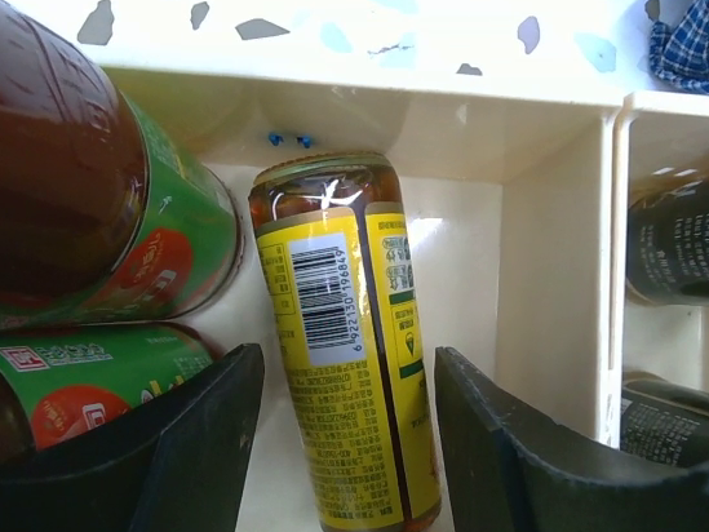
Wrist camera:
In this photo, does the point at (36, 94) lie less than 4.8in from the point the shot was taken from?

yep

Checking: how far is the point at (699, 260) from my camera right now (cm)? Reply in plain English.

Measured from the camera, the point at (699, 260) is 12.3cm away.

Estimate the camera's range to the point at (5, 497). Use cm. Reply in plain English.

The depth of the point at (5, 497) is 4.8cm.

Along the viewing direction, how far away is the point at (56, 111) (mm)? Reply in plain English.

The range from the camera to the point at (56, 111) is 70mm.

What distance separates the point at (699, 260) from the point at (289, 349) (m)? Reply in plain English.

A straight line from the point at (699, 260) to the point at (289, 349) would be 0.105m long.

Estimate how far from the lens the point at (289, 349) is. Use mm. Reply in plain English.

The point at (289, 349) lies at roughly 125mm from the camera.

